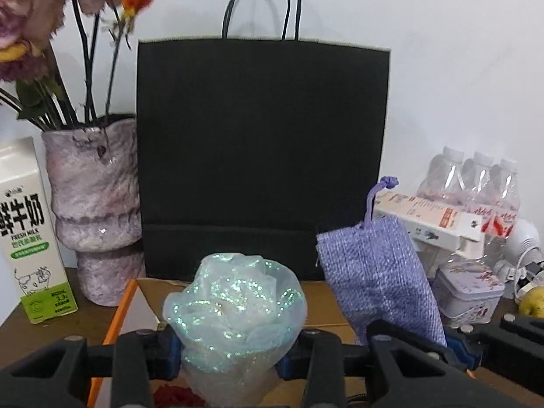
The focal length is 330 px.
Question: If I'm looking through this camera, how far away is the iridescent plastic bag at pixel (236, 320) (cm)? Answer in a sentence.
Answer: In camera coordinates, the iridescent plastic bag at pixel (236, 320) has a depth of 10.6cm.

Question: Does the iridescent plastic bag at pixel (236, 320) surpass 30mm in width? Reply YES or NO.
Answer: YES

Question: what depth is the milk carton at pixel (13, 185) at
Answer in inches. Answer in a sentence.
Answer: The camera is separated from the milk carton at pixel (13, 185) by 12.0in.

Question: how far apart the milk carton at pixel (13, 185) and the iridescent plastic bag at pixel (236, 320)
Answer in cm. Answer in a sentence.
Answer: In the real scene, the milk carton at pixel (13, 185) and the iridescent plastic bag at pixel (236, 320) are separated by 32.5cm, point to point.

